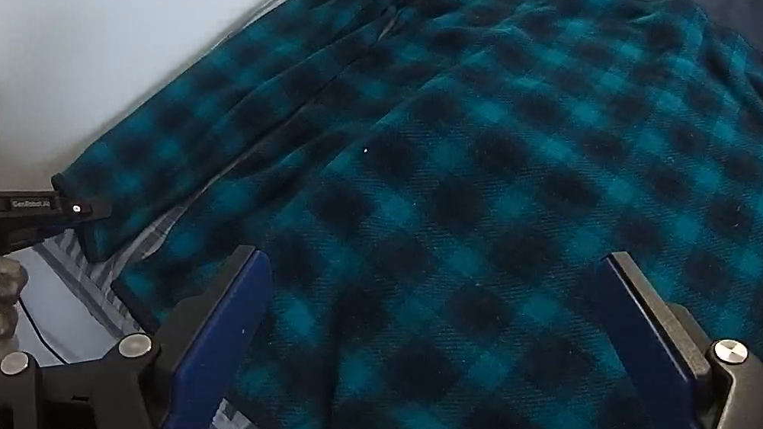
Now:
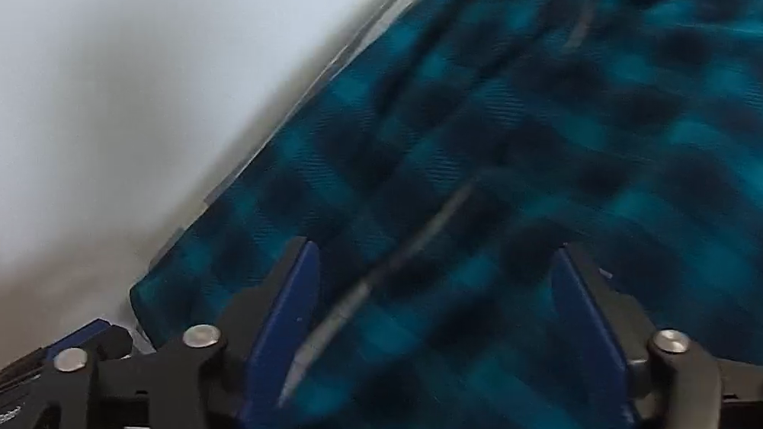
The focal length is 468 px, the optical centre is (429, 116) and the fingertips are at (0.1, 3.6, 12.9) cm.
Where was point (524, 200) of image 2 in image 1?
[329, 123]
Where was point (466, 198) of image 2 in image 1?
[291, 122]
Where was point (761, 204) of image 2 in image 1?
[481, 122]
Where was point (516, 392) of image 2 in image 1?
[308, 220]
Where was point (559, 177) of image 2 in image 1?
[353, 111]
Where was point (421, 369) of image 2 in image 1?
[248, 218]
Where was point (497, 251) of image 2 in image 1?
[306, 148]
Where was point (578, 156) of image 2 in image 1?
[366, 101]
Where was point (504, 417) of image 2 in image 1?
[299, 236]
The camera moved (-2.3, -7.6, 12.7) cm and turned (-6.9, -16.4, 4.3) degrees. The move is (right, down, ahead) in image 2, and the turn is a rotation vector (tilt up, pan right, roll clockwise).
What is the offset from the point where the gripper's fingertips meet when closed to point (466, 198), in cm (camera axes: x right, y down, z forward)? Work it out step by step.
Match in image 1: (291, 122)
Lens distortion: small
Without the rotation = (291, 122) rotated by (6.9, 16.4, -4.3) degrees = (427, 71)
Shift in y = 71 - 198 = -127 px
Pixels from centre = 71 - 116 = -45 px
Depth = (focal length · move down - pixels from centre · move ahead) / shift = (468 · (-7.6) - (-45) · 12.7) / (-127) = (-3556.8 - (-571.5)) / (-127) = -2985.3 / (-127) = 23.5 cm
Right of the camera = (x - centre x) · depth / focal length = (466 - 429) · 23.5 / 468 = 1.9 cm
Down from the camera = (y - centre y) · depth / focal length = (198 - 116) · 23.5 / 468 = 4.1 cm
Offset = (right, down, depth) - fingertips = (1.9, 4.1, 23.5) - (0.1, 3.6, 12.9) = (1.8, 0.5, 10.6) cm
Between the fingers? no
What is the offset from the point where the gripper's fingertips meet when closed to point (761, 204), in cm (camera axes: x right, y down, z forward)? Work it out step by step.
Match in image 1: (481, 122)
Lens distortion: too large to triangulate
Estimated depth ≈ 16.0 cm
Right of the camera ≈ 14.1 cm
Down from the camera ≈ 3.8 cm
Offset = (right, down, depth) - fingertips = (14.1, 3.8, 16.0) - (0.1, 3.6, 12.9) = (14.0, 0.2, 3.1) cm
Between the fingers? no
